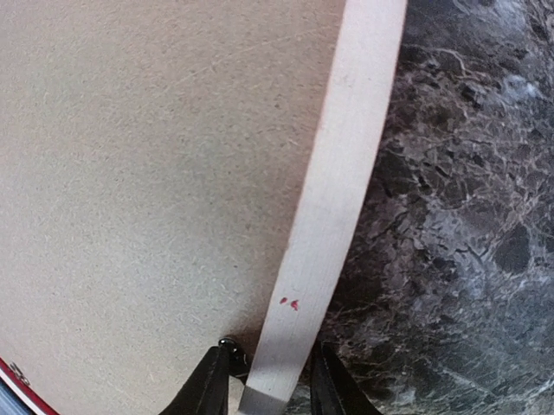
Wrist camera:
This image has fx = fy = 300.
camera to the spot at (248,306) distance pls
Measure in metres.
approximately 0.091 metres

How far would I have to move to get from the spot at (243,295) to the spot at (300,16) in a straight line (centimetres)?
approximately 8.8 centimetres

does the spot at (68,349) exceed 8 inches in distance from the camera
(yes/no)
no

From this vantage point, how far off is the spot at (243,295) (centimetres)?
approximately 9.1 centimetres

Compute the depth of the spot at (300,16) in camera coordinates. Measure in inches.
approximately 3.0 inches

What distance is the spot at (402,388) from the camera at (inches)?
approximately 3.6 inches

